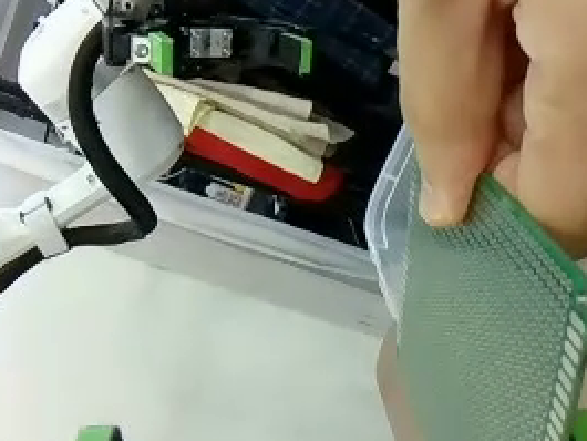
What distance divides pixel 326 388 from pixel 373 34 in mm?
871

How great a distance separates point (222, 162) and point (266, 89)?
25.7cm

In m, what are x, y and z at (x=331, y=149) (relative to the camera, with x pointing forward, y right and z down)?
(1.946, 0.091, -0.173)

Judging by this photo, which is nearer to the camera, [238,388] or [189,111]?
[189,111]

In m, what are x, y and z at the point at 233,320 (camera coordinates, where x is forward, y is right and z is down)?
(1.877, -0.142, 0.235)

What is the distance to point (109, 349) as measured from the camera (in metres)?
1.884

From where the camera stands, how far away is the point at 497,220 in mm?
171

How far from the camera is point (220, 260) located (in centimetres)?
196.2

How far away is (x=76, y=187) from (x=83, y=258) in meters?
1.098

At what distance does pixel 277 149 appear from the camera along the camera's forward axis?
1.889 meters

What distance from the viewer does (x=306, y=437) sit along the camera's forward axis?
202.0 centimetres

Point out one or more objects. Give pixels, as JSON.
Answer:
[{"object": "PCB", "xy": [492, 368]}]

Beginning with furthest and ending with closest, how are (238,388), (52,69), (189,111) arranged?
1. (238,388)
2. (189,111)
3. (52,69)

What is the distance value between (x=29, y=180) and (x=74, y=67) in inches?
54.22

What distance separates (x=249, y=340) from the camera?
6.233 ft

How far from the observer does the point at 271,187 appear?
6.753 ft

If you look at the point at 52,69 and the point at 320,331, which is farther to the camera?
the point at 320,331

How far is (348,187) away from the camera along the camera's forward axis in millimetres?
2073
